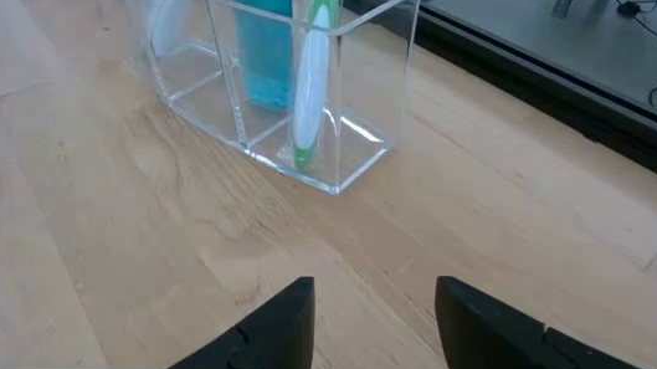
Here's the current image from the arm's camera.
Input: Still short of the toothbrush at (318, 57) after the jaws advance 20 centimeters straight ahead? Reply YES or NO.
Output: NO.
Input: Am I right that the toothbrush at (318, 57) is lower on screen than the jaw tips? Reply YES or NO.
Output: NO.
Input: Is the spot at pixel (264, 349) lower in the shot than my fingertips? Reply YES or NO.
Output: YES.
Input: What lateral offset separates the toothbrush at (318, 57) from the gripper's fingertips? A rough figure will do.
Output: Roughly 2 centimeters to the left.
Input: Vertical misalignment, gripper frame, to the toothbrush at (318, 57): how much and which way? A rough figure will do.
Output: 6 centimeters up.
